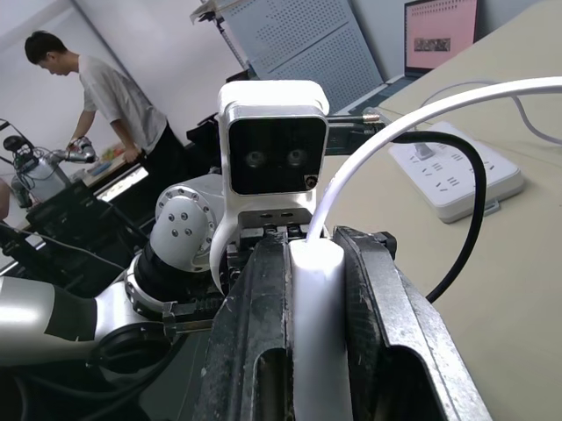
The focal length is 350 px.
How far off is the spot at pixel (340, 379) from whoever took this picture? Write numbers in words. Eight centimetres.
Which is closer to the camera if you compare the spot at pixel (289, 281) and the spot at pixel (431, 173)? The spot at pixel (289, 281).
Taking 50 centimetres as the threshold, is the spot at pixel (423, 232) beyond it from the camera? Nope.
